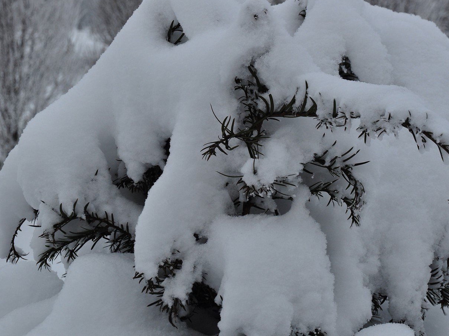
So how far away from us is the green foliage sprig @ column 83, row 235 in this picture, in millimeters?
I'd estimate 854 millimeters.

